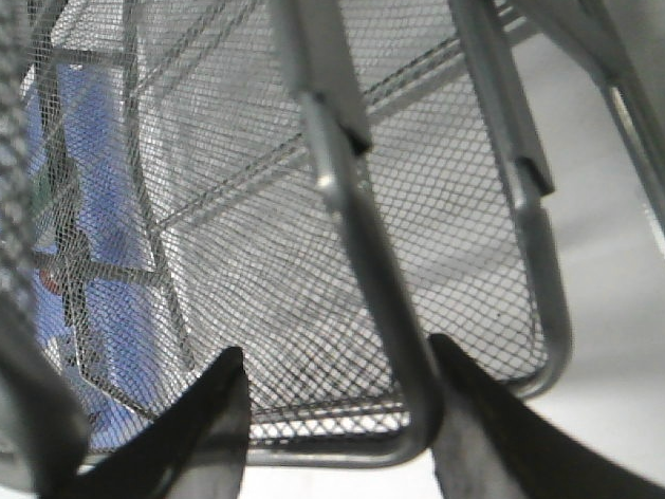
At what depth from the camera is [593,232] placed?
17.2 cm

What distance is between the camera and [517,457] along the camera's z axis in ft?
0.21

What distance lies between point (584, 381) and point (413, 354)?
0.13m

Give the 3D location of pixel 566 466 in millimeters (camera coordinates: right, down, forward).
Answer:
(27, 25, 62)

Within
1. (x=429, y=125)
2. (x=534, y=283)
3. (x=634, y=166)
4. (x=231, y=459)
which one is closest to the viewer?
(x=231, y=459)

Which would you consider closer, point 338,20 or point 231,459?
point 338,20

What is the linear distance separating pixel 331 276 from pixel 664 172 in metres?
0.14

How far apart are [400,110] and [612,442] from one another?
0.459ft

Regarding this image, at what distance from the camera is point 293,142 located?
0.853ft

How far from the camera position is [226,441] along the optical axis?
0.314 feet

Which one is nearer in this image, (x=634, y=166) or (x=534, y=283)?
(x=534, y=283)

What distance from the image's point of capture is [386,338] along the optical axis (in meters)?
0.07

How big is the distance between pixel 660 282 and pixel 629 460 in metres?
0.06

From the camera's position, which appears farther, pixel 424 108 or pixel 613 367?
pixel 424 108

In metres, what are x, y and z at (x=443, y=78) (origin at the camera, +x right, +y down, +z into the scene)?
(0.043, -0.066, 0.201)

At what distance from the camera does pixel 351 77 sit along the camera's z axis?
0.07m

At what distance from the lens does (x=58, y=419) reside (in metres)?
0.06

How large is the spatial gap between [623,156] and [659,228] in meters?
0.03

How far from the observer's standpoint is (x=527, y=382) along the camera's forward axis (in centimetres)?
14.1

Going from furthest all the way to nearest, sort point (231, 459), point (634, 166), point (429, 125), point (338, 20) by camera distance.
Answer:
point (429, 125), point (634, 166), point (231, 459), point (338, 20)

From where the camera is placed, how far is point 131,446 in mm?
76

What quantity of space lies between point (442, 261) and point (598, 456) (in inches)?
5.76

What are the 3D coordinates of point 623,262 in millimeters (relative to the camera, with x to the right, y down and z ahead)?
(92, 4, 166)
